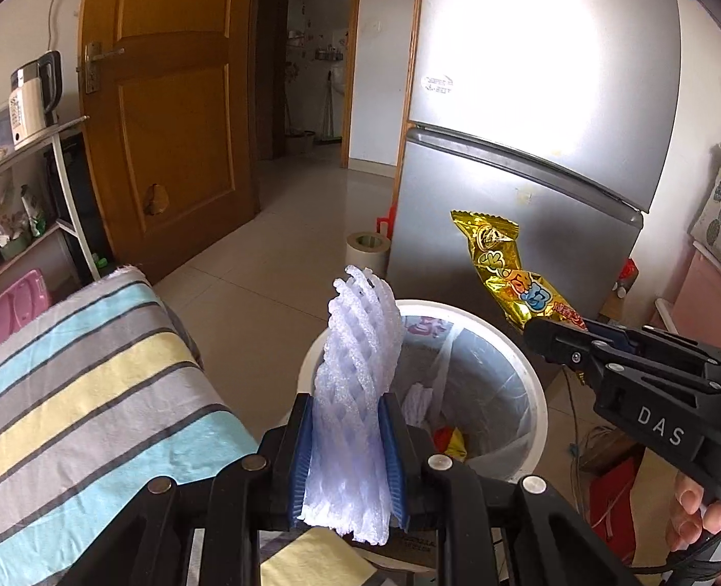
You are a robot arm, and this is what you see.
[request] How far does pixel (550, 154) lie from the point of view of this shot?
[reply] Close to 42.1 cm.
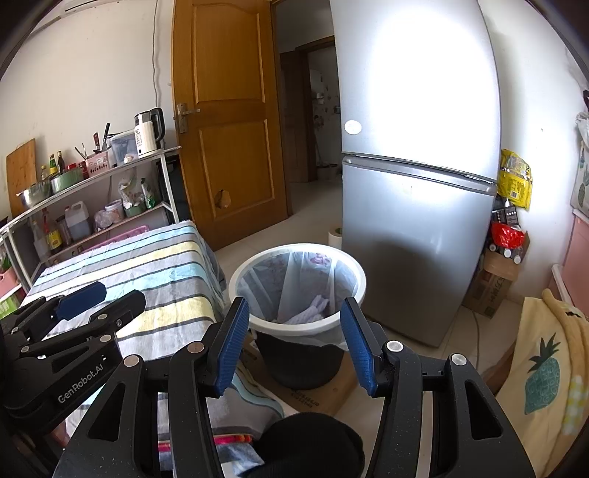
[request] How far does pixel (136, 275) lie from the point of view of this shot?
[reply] Close to 35.3 cm.
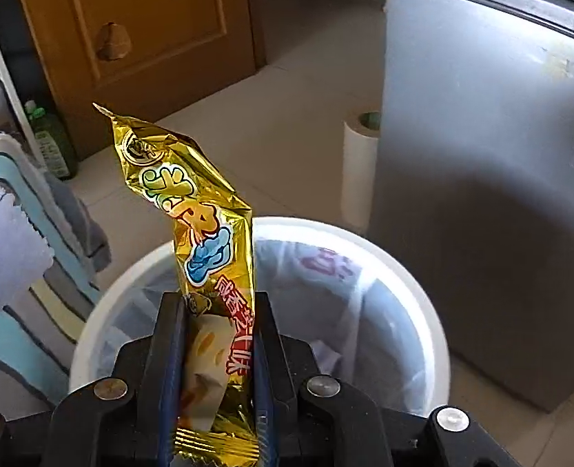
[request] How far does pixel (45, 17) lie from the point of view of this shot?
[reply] Close to 89.6 cm.
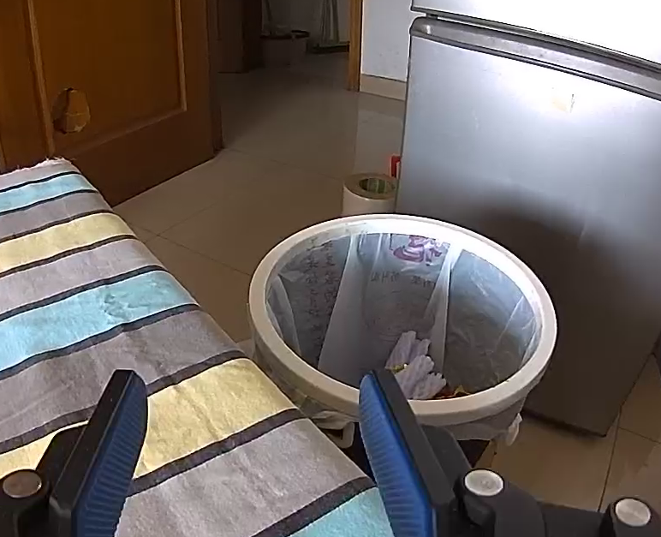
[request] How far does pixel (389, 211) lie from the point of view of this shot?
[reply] Close to 102.7 cm.
